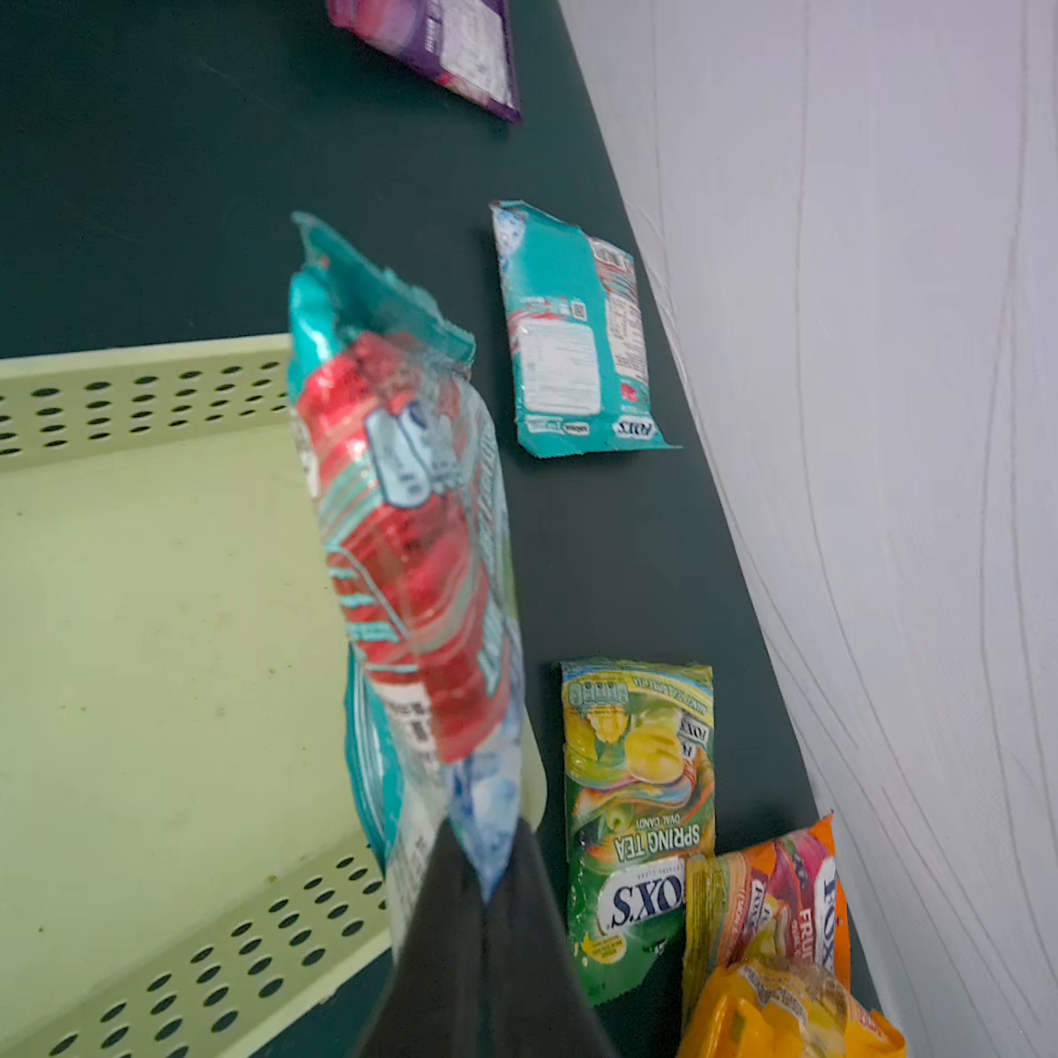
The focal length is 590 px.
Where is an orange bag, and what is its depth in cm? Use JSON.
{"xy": [773, 1008], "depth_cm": 33.4}
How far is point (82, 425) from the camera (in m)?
0.232
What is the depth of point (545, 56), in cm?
52.2
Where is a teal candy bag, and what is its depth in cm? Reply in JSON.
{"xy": [568, 277], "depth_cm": 42.5}
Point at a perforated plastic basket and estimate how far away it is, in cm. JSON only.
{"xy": [9, 681], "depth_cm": 23.4}
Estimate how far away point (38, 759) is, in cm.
23.4
